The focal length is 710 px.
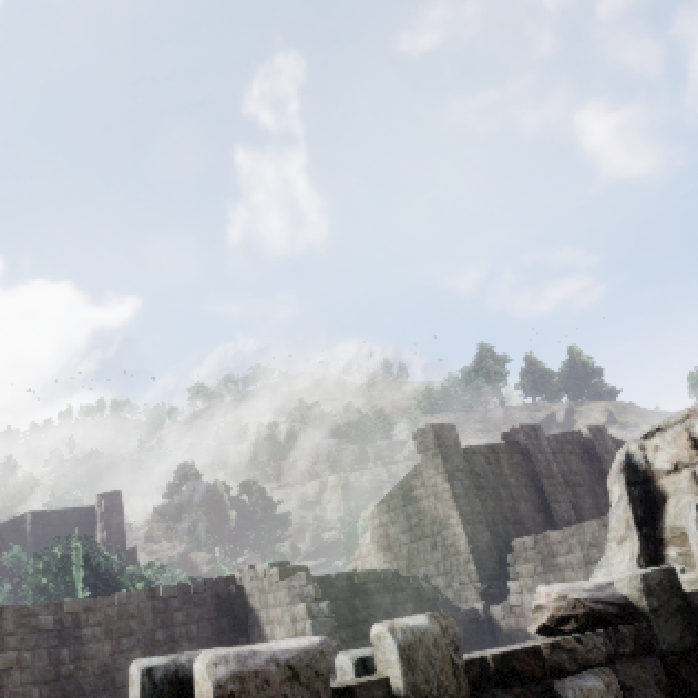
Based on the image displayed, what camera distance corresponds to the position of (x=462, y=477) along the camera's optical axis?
3086cm

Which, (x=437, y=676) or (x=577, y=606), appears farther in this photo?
(x=577, y=606)

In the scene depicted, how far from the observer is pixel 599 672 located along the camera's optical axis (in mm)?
4605

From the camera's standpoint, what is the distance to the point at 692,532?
5.42 metres

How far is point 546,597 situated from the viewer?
5.08 metres

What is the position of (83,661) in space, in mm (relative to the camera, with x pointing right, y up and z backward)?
(-7810, -8836, -20845)

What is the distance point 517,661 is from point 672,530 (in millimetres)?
2631

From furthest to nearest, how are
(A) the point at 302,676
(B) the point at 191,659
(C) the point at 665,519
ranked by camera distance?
(C) the point at 665,519 → (B) the point at 191,659 → (A) the point at 302,676

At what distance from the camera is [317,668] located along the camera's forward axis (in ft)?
11.9

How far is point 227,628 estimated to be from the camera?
23515 millimetres

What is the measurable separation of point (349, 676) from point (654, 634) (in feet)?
6.37

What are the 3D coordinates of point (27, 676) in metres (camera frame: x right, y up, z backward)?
(-9.03, -8.95, -19.87)

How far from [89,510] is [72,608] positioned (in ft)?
105

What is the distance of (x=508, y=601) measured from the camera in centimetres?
2800

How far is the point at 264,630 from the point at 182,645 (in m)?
2.56

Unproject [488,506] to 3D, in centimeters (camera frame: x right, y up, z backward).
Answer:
(518, -610, -3154)

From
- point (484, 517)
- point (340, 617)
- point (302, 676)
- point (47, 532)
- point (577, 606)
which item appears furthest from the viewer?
point (47, 532)

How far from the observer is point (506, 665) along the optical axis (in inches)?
171

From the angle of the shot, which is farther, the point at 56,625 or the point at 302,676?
the point at 56,625

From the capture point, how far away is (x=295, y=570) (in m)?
21.9

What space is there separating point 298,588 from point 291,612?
0.75m

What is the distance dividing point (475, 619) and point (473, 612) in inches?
10.0

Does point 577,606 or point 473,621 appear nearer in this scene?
point 577,606
